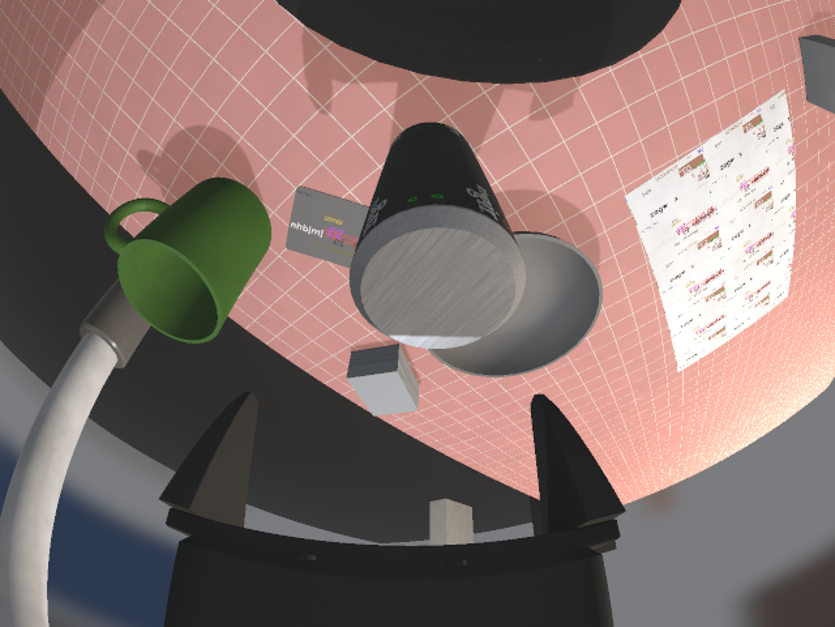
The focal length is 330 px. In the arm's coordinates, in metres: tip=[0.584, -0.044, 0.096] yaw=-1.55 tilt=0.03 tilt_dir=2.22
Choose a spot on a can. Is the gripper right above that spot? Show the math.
Can: at (435, 246)
Going straight down, the gripper lands at: (407, 209)
Offset right in the picture ≈ 0.013 m
Offset up in the picture ≈ 0.052 m, after correcting for the viewing angle (in raw pixels, the point is below the landing spot)
Picture right, in the arm's axes = (cos(yaw), sin(yaw)) = (cos(-1.55), sin(-1.55)) = (0.021, -1.000)
Picture up, in the arm's axes = (-sin(yaw), cos(yaw)) = (1.000, 0.021)
Move = offset right × picture right + offset up × picture up = 0.013 × (0.021, -1.000) + 0.052 × (1.000, 0.021) = (0.052, -0.012) m
Target = tip + move = (0.584, -0.044) + (0.052, -0.012) = (0.636, -0.056) m
Distance to move = √(0.052² + (-0.012)²) = 0.053 m
Lined up (within 0.02 m)? 0.053 ≥ 0.02, so no
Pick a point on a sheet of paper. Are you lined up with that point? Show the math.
Sheet of paper: at (722, 230)
Going straight down, the gripper lands at: (407, 209)
Offset right in the picture ≈ 0.284 m
Offset up in the picture ≈ 0.012 m, after correcting for the viewing angle (in raw pixels, the point is below the landing spot)
Picture right, in the arm's axes = (cos(yaw), sin(yaw)) = (cos(-1.55), sin(-1.55)) = (0.021, -1.000)
Picture up, in the arm's axes = (-sin(yaw), cos(yaw)) = (1.000, 0.021)
Move = offset right × picture right + offset up × picture up = 0.284 × (0.021, -1.000) + 0.012 × (1.000, 0.021) = (0.018, -0.284) m
Target = tip + move = (0.584, -0.044) + (0.018, -0.284) = (0.602, -0.328) m
Distance to move = √(0.018² + (-0.284)²) = 0.285 m
Lined up (within 0.02 m)? 0.285 ≥ 0.02, so no
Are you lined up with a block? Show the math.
Block: at (384, 380)
Going straight down, the gripper lands at: (407, 209)
Offset right in the picture ≈ -0.022 m
Offset up in the picture ≈ -0.148 m
Picture right, in the arm's axes = (cos(yaw), sin(yaw)) = (cos(-1.55), sin(-1.55)) = (0.021, -1.000)
Picture up, in the arm's axes = (-sin(yaw), cos(yaw)) = (1.000, 0.021)
Move = offset right × picture right + offset up × picture up = -0.022 × (0.021, -1.000) + (-0.148) × (1.000, 0.021) = (-0.148, 0.019) m
Target = tip + move = (0.584, -0.044) + (-0.148, 0.019) = (0.436, -0.025) m
Distance to move = √((-0.148)² + 0.019²) = 0.149 m
Lined up (within 0.02 m)? 0.149 ≥ 0.02, so no
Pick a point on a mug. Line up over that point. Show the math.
Mug: at (206, 241)
Going straight down, the gripper lands at: (407, 209)
Offset right in the picture ≈ -0.109 m
Offset up in the picture ≈ 0.019 m, after correcting for the viewing angle (in raw pixels, the point is below the landing spot)
Picture right, in the arm's axes = (cos(yaw), sin(yaw)) = (cos(-1.55), sin(-1.55)) = (0.021, -1.000)
Picture up, in the arm's axes = (-sin(yaw), cos(yaw)) = (1.000, 0.021)
Move = offset right × picture right + offset up × picture up = -0.109 × (0.021, -1.000) + 0.019 × (1.000, 0.021) = (0.017, 0.109) m
Target = tip + move = (0.584, -0.044) + (0.017, 0.109) = (0.601, 0.065) m
Distance to move = √(0.017² + 0.109²) = 0.110 m
Lined up before the move (within 0.02 m)? 0.110 ≥ 0.02, so no
